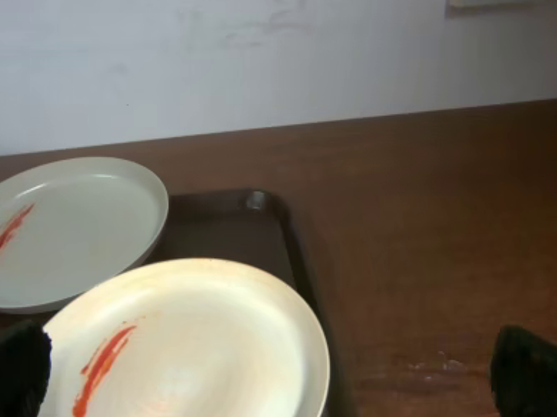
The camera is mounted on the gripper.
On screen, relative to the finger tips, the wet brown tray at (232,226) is higher.
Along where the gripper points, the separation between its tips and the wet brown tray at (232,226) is 31.2 centimetres.
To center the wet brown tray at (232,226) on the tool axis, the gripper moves 3.6 centimetres left and 15.6 centimetres down.
